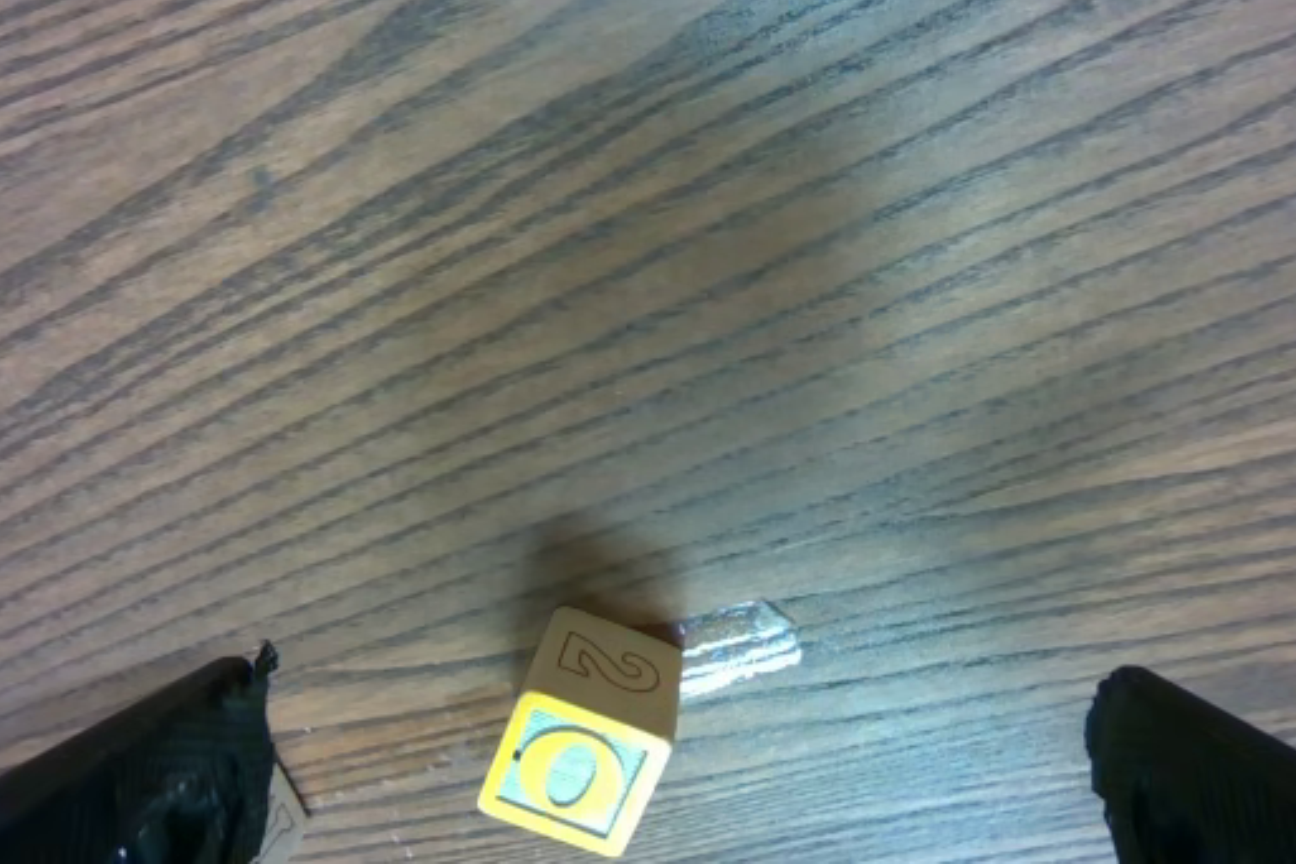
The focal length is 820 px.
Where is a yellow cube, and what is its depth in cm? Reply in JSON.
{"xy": [587, 741], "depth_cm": 15.0}
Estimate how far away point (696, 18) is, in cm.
13.9
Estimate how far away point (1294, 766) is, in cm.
6.8
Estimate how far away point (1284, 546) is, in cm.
16.4
